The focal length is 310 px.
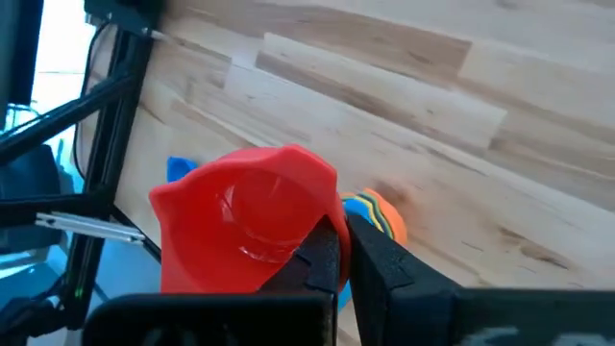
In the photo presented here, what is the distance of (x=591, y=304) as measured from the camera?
1.37 inches

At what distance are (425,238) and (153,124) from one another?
44.0 cm

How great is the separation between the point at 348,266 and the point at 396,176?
22.6cm

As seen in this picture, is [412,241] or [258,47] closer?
[412,241]

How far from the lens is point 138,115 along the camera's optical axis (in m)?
0.516

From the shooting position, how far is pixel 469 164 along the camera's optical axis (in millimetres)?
270

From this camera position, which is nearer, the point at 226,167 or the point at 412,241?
the point at 226,167

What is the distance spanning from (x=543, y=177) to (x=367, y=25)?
211 millimetres

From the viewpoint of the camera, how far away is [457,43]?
0.272 metres

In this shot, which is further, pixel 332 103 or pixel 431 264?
pixel 332 103

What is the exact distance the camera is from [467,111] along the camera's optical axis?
0.270 m

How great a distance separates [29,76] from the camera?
0.706 metres

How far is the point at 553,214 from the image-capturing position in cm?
24.1

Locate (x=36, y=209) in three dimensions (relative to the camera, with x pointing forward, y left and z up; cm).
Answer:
(46.7, 41.9, -5.3)

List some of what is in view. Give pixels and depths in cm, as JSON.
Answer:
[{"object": "coral-red cup", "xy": [250, 231], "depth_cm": 12.6}]

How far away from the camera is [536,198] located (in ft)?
0.808

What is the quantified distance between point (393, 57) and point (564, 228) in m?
0.204

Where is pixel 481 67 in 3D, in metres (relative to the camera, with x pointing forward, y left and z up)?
(0.263, -0.144, 0.090)
